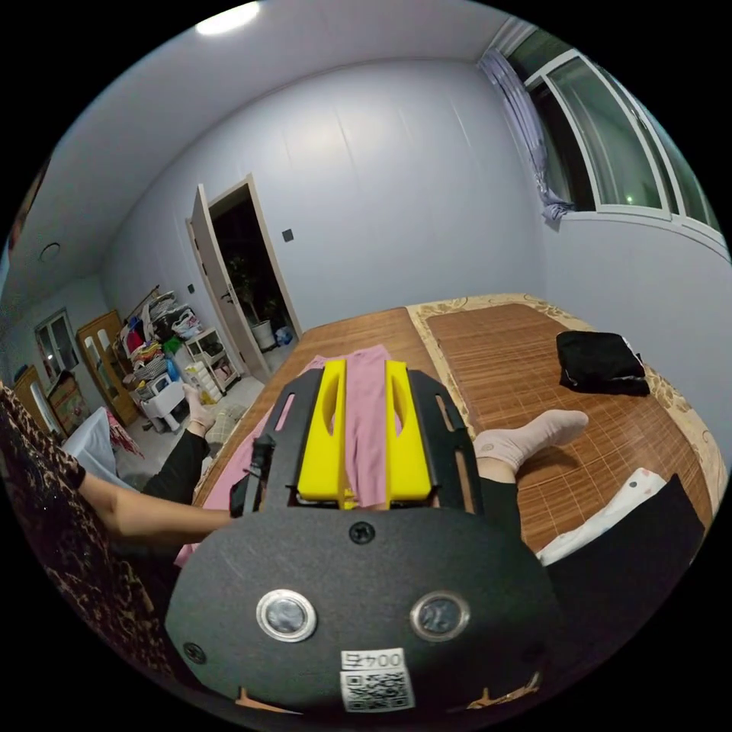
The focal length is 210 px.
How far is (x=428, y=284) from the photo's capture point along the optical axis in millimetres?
1995

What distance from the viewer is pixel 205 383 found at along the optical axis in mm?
2401

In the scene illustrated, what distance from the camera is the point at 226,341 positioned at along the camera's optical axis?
2703 millimetres

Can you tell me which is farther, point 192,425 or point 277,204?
point 277,204

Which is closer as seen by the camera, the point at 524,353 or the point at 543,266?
the point at 524,353

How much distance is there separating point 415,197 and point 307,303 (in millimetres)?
1582

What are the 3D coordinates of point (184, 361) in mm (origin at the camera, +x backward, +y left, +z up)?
(-2320, 2487, 141)

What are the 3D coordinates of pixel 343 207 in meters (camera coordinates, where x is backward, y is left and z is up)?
(-1.720, 0.203, 1.602)

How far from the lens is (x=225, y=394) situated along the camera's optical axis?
2.638 meters

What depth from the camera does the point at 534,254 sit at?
1617 mm

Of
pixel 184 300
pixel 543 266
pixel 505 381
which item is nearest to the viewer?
pixel 505 381

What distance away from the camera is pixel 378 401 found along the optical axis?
29.85 inches

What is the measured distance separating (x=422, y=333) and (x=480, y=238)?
1.458 metres

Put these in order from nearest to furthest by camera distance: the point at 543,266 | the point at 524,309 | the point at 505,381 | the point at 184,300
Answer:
the point at 505,381 → the point at 524,309 → the point at 543,266 → the point at 184,300

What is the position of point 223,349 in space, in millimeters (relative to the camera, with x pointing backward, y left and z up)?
(-2686, 2045, 314)

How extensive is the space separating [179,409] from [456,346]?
3.338m

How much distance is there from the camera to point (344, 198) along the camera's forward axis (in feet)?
5.493

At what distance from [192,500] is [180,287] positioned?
3.275 meters

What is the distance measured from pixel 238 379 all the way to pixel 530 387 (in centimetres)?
340.4

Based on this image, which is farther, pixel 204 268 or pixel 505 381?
pixel 204 268

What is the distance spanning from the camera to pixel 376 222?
69.37 inches

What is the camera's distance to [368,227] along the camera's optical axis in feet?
5.898

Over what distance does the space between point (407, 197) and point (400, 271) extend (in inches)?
29.38
